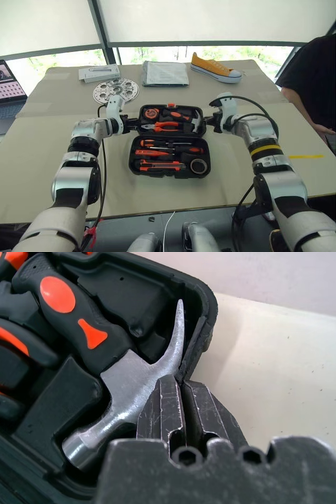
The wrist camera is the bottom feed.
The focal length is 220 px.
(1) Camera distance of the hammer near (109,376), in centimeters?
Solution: 11.9
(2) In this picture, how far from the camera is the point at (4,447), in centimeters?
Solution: 11.3
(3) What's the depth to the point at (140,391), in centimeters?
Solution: 10.5
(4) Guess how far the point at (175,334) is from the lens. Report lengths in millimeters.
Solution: 113
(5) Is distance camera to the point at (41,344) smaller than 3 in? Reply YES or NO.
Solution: NO
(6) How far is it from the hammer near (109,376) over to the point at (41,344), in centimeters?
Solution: 5.6
